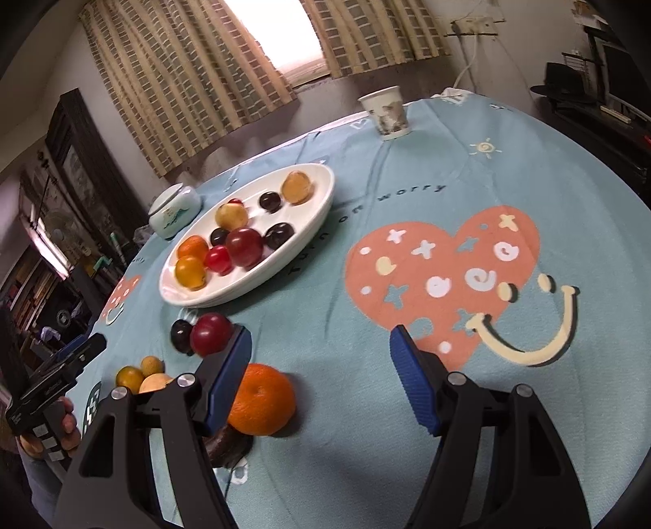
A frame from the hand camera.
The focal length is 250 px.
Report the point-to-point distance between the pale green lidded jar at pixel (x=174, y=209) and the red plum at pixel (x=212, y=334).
40.9cm
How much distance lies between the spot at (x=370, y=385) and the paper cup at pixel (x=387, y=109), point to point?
37.6cm
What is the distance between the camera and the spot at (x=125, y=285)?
42.4cm
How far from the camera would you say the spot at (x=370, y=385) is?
12.9cm
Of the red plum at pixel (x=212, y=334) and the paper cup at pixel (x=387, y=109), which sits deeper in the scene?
The paper cup
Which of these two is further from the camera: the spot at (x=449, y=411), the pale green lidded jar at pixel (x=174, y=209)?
The pale green lidded jar at pixel (x=174, y=209)
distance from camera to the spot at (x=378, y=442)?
10.3cm
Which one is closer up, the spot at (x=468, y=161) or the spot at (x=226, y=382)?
The spot at (x=226, y=382)
